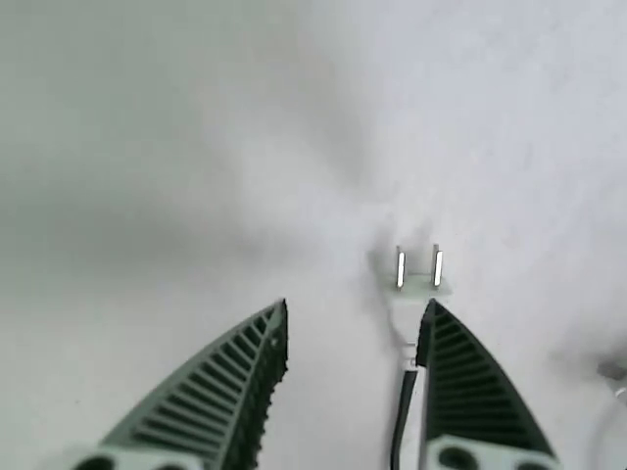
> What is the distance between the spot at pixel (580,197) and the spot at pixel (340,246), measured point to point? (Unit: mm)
77 mm
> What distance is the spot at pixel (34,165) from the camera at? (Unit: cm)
13.5 cm
